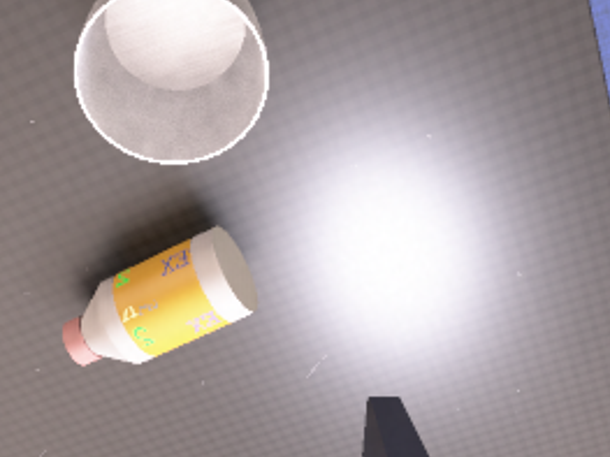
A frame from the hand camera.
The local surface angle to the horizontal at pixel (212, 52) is 0°.
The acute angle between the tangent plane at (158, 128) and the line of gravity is 5°.
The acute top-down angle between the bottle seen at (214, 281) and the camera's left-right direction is 27°.
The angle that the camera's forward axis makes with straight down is 35°.
